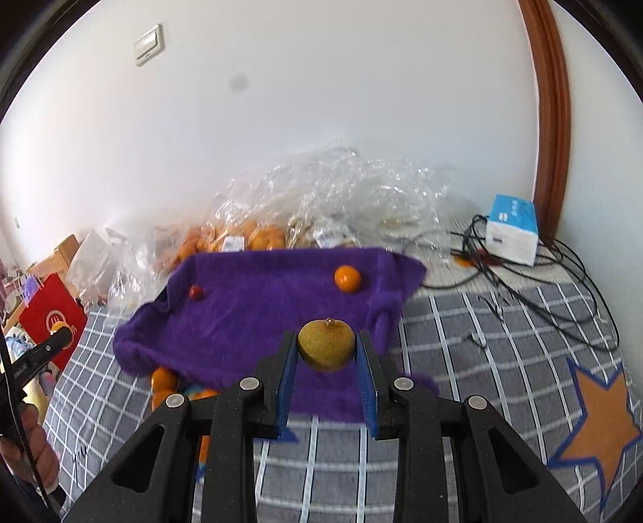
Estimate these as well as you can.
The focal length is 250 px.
The small orange fruit at <347, 278> or the brownish-yellow fruit at <326, 344>, which one's closer?
brownish-yellow fruit

I'd like to know the width of the small orange fruit at <347, 278>. Measure in millimeters. No need to be exact.
34

The small red fruit at <196, 292> is how far from the camera in millimeters? No need to be exact.
338

